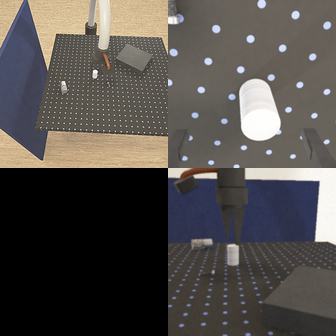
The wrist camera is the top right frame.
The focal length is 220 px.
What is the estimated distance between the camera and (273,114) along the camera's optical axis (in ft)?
0.505

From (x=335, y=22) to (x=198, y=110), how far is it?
139 millimetres

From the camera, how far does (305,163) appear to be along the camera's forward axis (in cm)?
24.7

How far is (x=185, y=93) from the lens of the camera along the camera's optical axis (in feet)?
0.638

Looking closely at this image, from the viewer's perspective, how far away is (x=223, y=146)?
225 mm

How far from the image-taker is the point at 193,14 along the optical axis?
164 millimetres

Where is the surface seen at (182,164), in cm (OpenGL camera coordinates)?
(-7.2, -8.4, -23.2)

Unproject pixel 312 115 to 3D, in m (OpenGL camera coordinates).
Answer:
(0.059, -0.031, -0.217)

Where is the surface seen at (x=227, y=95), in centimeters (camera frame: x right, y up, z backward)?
(-2.2, -1.0, -19.8)

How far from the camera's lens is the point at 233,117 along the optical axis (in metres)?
0.210

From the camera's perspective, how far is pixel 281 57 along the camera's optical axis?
18.6cm

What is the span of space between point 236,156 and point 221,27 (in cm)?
13.4

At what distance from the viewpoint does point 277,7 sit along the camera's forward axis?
16.7 centimetres

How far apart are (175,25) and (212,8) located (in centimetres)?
3.1

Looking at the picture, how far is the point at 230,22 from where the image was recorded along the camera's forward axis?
0.556 ft
